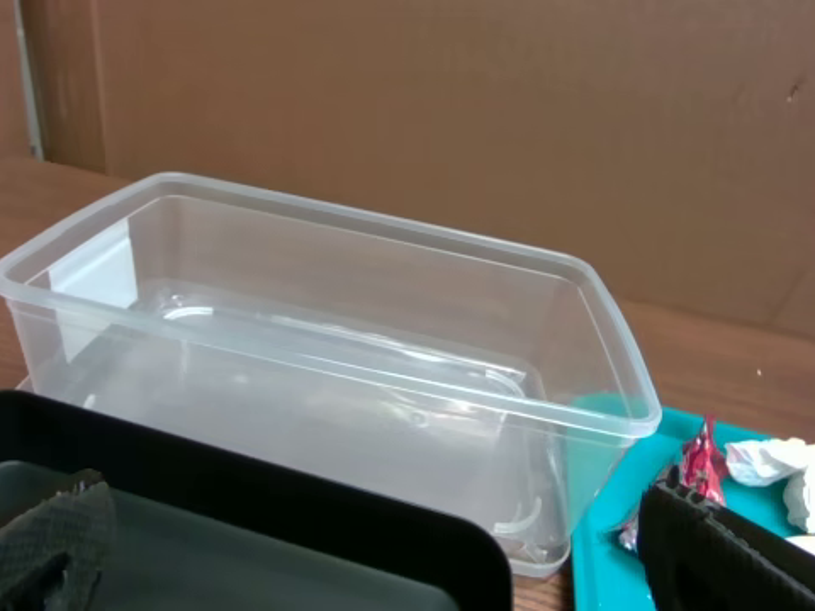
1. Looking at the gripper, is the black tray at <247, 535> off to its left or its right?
To reach the black tray at <247, 535>, the hand has to go left.
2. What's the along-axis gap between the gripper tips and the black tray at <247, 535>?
Along the gripper's pointing direction, the black tray at <247, 535> lies ahead of the fingertips by 4.7in.
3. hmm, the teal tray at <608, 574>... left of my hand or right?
The teal tray at <608, 574> is positioned to the gripper's right.
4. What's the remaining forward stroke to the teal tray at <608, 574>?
Looking down the gripper's axis, the fingertips are behind the teal tray at <608, 574> by 4.9in.
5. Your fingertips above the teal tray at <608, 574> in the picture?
Yes.
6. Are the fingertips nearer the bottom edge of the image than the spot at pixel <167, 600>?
No.
